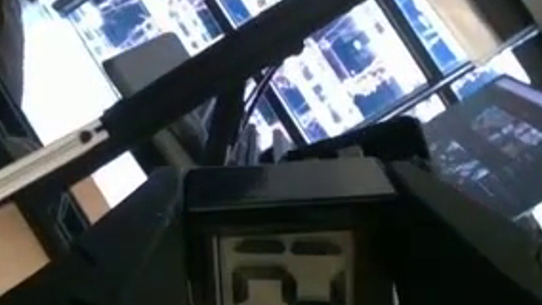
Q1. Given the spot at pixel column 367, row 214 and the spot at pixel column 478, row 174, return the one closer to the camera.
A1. spot at pixel column 367, row 214

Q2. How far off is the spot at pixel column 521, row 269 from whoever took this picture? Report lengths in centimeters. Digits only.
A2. 7.1

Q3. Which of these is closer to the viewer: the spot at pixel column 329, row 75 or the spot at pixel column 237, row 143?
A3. spot at pixel column 237, row 143

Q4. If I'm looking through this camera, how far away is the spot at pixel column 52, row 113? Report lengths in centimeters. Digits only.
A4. 287.1

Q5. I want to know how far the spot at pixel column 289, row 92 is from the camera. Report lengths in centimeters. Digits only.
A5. 318.2

